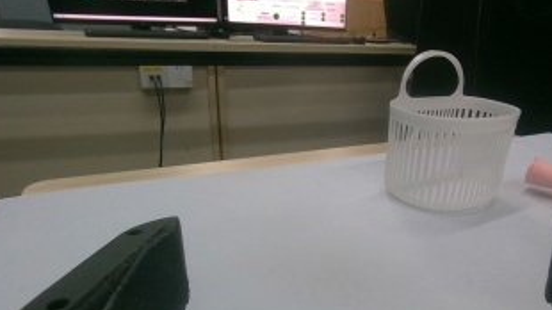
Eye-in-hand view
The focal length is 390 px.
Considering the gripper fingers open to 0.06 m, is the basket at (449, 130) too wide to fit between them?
yes
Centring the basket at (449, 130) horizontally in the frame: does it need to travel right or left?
left
